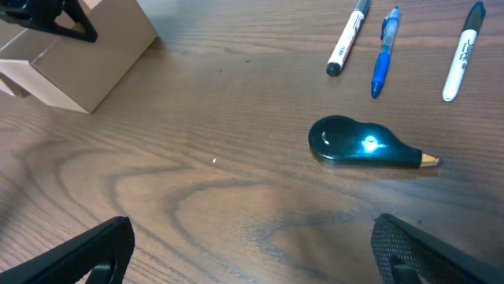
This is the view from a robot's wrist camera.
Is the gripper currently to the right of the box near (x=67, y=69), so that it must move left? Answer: yes
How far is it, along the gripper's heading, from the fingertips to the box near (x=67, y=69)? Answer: 285 millimeters
